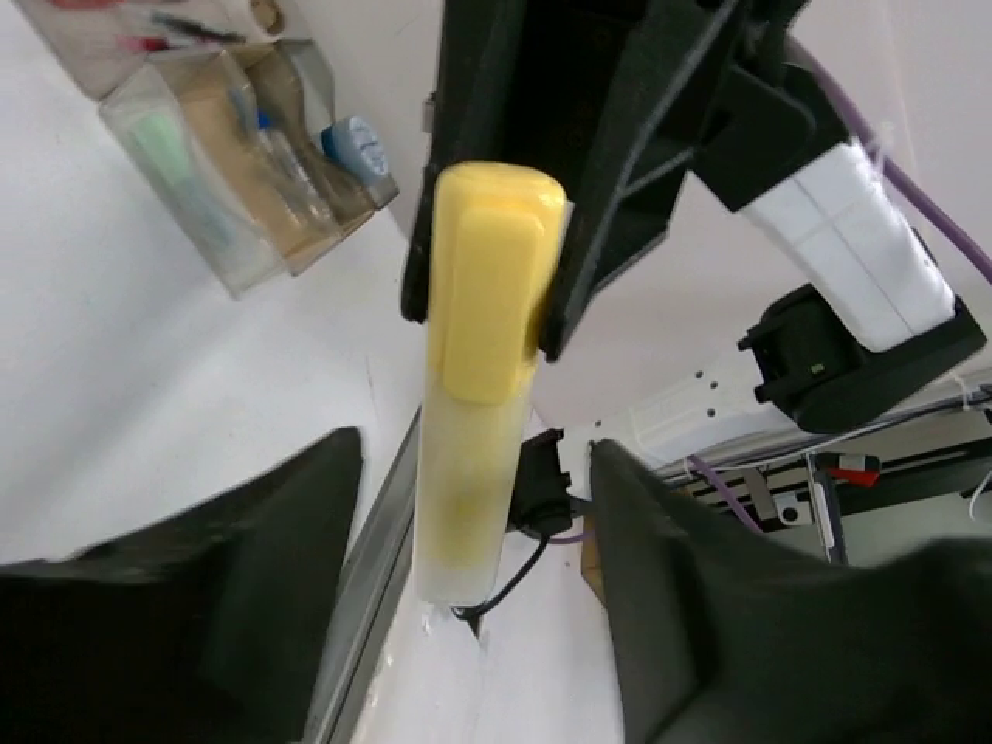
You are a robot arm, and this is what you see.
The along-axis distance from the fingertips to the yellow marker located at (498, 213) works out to 1.1 centimetres.
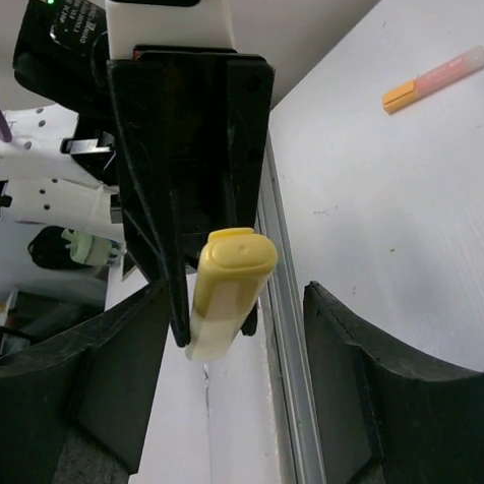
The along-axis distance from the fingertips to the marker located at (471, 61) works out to 33.5 centimetres.
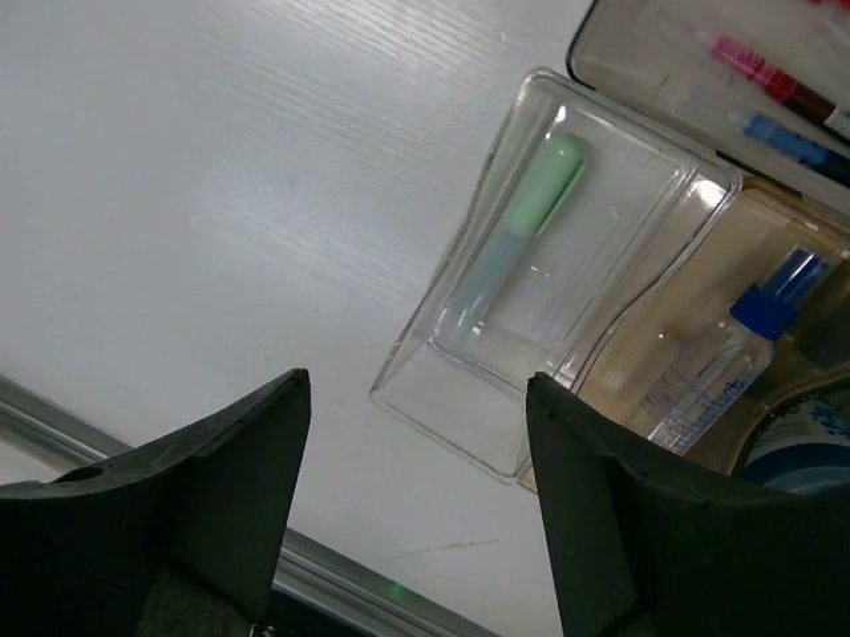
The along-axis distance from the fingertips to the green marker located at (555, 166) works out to 12.9 centimetres.
